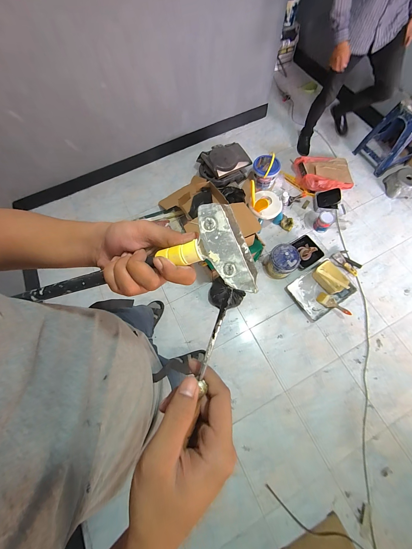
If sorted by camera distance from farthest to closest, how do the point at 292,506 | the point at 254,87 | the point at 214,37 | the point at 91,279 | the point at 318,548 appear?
the point at 254,87 > the point at 214,37 > the point at 292,506 > the point at 318,548 > the point at 91,279

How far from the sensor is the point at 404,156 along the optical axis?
1950 mm

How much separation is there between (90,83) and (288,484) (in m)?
2.702

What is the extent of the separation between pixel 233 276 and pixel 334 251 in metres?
1.761

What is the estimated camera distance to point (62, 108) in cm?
147.9

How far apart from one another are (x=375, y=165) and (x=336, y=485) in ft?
7.954

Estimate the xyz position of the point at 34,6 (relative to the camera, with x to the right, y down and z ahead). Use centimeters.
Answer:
(-81.2, -128.3, 98.2)

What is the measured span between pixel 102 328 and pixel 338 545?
1529mm

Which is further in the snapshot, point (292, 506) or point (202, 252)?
point (292, 506)

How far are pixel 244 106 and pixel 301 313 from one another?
6.530 ft

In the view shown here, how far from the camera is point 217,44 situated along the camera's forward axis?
4.908 feet

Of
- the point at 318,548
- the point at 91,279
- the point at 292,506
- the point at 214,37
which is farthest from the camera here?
the point at 214,37

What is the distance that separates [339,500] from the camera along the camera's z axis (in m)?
1.311

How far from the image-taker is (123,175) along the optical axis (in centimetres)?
205.5

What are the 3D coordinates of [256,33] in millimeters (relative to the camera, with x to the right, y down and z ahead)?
(385, -1834, 1541)

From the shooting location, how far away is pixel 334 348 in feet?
4.949

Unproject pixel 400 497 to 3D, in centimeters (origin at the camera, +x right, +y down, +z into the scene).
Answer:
(102.8, 115.9, 129.1)

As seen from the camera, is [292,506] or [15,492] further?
[292,506]

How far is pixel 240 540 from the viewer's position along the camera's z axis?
1295mm

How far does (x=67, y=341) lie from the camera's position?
12.45 inches

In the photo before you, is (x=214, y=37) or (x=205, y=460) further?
(x=214, y=37)

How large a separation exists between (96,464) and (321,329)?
1.538 meters

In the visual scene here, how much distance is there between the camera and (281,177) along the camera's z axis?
2.001 metres
